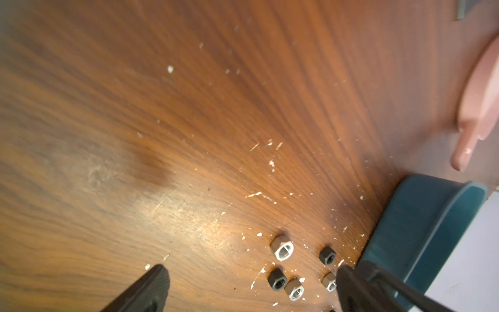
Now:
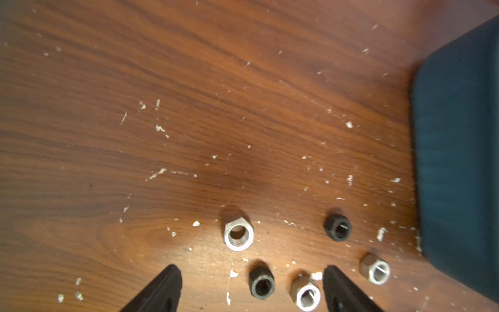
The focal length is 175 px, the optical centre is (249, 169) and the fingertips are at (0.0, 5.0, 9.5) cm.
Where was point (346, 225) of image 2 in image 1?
[333, 257]
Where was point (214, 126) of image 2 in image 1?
[301, 174]
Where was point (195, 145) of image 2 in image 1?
[285, 183]
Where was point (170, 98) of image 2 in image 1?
[288, 144]
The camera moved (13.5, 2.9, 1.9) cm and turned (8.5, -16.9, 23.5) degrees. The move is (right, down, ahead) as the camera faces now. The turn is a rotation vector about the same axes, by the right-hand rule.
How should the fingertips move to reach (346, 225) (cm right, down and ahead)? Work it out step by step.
Match in image 1: (333, 257)
Lens distortion: small
With the camera's turn undone = (333, 257) rotated by (-8.5, 16.9, -23.5) degrees = (470, 251)
Parallax in x = 470 - 346 = 124 px
Pixels from centre = 470 - 249 = 221 px
Depth = (focal length * move right - pixels from centre * move ahead) / parallax = (175 * 13.5 - 221 * 1.9) / 124 = (2362.5 - 419.9) / 124 = 1942.6 / 124 = 15.7 cm
Right of the camera: about 8.7 cm
Down from the camera: about 4.6 cm
Offset = (right, down, depth) - fingertips = (8.7, 4.6, 15.7) - (0.0, 5.0, 9.5) = (8.7, -0.4, 6.2) cm
Would closing now pinch that exact spot? no
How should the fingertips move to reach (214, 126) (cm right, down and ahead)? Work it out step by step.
Match in image 1: (301, 174)
Lens distortion: small
With the camera's turn undone = (301, 174) rotated by (-8.5, 16.9, -23.5) degrees = (367, 166)
Parallax in x = 367 - 214 = 153 px
Pixels from centre = 367 - 249 = 118 px
Depth = (focal length * move right - pixels from centre * move ahead) / parallax = (175 * 13.5 - 118 * 1.9) / 153 = (2362.5 - 224.2) / 153 = 2138.3 / 153 = 14.0 cm
Right of the camera: about -2.8 cm
Down from the camera: about -3.2 cm
Offset = (right, down, depth) - fingertips = (-2.8, -3.2, 14.0) - (0.0, 5.0, 9.5) = (-2.8, -8.2, 4.5) cm
Would closing now pinch that exact spot? no
